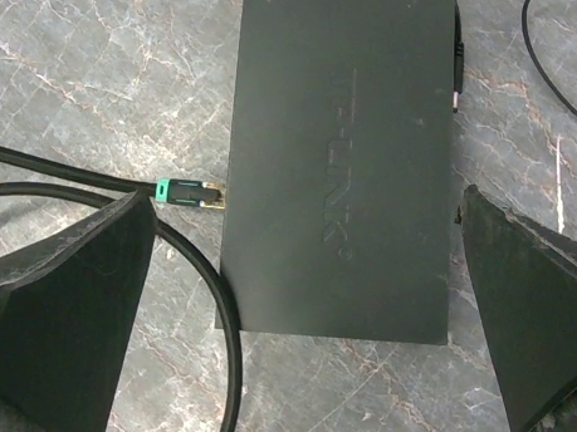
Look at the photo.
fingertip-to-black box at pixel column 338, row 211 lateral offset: Right by 1.4 cm.
